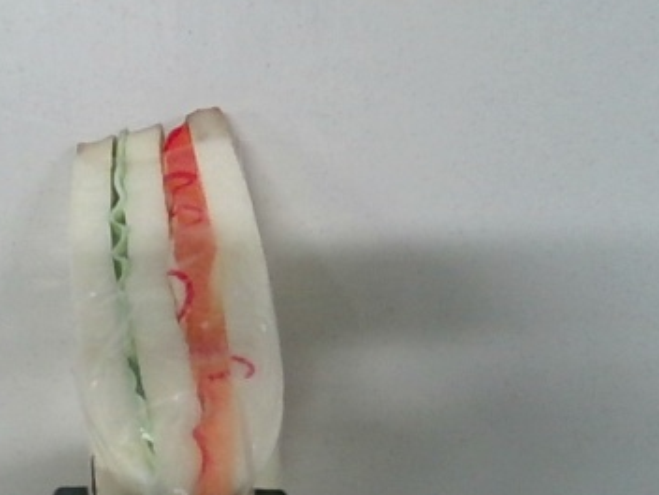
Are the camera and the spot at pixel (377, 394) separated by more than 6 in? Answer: Yes
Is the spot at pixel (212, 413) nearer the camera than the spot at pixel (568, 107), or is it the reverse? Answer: Looking at the spot at pixel (212, 413) and the spot at pixel (568, 107), what sits nearer the lens is the spot at pixel (212, 413).
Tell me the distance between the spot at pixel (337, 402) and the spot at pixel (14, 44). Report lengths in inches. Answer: A straight line from the spot at pixel (337, 402) to the spot at pixel (14, 44) would be 5.9 in long.
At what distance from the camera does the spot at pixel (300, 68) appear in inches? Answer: The spot at pixel (300, 68) has a depth from the camera of 8.8 in.
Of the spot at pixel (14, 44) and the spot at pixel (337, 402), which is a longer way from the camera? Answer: Depth comparison of the spot at pixel (14, 44) and the spot at pixel (337, 402): the farther is the spot at pixel (337, 402).
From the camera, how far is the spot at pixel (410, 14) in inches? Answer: The distance from the camera to the spot at pixel (410, 14) is 8.9 in.
